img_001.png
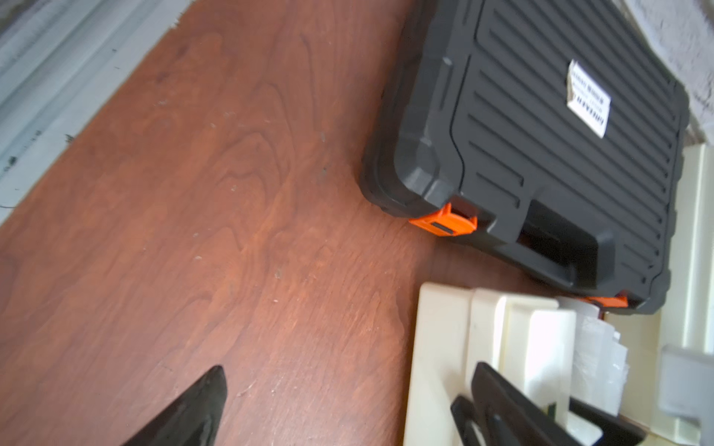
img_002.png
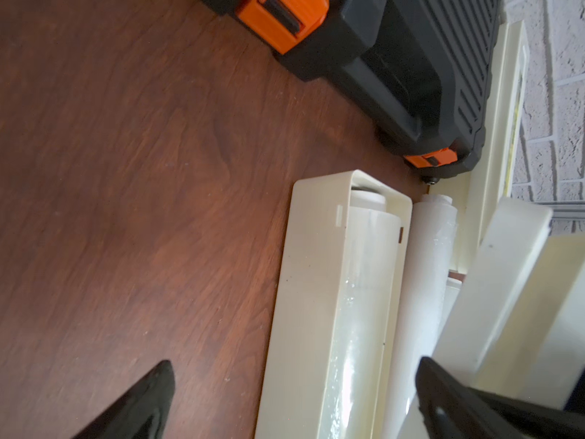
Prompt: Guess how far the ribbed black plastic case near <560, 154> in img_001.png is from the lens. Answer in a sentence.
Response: The camera sees the ribbed black plastic case near <560, 154> in img_001.png at a depth of 8.3 inches.

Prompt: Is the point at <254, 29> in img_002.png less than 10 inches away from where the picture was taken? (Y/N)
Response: Y.

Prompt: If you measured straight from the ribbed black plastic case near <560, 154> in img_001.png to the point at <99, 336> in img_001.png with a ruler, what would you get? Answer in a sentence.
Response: From the ribbed black plastic case near <560, 154> in img_001.png to the point at <99, 336> in img_001.png it is 14.4 inches.

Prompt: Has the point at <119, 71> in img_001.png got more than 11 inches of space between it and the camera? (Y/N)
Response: N.

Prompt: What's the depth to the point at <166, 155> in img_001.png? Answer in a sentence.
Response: The point at <166, 155> in img_001.png is at a depth of 7.2 inches.

